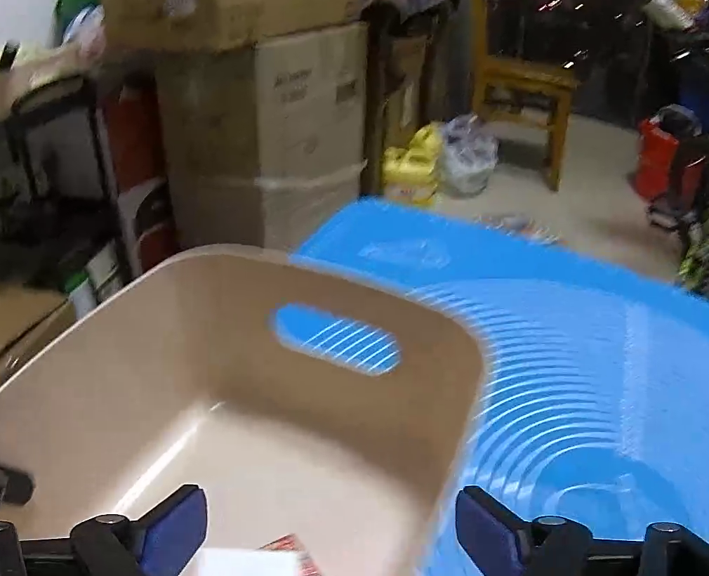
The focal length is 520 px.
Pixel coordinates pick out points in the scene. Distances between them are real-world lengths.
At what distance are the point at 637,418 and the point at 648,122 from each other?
190.4cm

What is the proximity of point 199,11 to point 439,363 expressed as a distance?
0.674m

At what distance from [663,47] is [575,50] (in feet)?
1.694

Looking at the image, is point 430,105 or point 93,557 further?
point 430,105

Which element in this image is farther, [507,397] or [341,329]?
[341,329]

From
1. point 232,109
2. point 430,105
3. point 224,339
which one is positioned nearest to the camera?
point 224,339

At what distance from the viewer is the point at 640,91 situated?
99.83 inches

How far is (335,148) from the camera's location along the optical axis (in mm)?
1088

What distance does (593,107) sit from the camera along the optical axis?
2727mm

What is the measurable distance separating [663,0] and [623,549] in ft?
4.499

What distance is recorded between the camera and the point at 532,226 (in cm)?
157.2

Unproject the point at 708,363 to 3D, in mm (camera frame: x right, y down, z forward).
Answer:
(338, 57, 414)

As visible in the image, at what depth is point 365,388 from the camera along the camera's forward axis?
1.003ft

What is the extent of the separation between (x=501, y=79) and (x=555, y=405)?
161.7 cm

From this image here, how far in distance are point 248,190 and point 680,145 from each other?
1288mm

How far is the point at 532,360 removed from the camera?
0.410 meters

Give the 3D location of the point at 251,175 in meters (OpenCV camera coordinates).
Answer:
(-0.180, -0.204, 0.910)

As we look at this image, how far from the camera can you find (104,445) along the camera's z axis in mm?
271

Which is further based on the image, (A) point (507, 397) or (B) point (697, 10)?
(B) point (697, 10)

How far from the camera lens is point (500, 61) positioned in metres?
1.834

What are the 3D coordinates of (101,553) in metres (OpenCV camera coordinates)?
(-0.042, 0.043, 0.071)

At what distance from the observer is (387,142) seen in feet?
4.805

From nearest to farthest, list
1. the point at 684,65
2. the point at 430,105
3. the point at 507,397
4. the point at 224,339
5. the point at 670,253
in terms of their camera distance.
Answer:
the point at 224,339
the point at 507,397
the point at 684,65
the point at 670,253
the point at 430,105
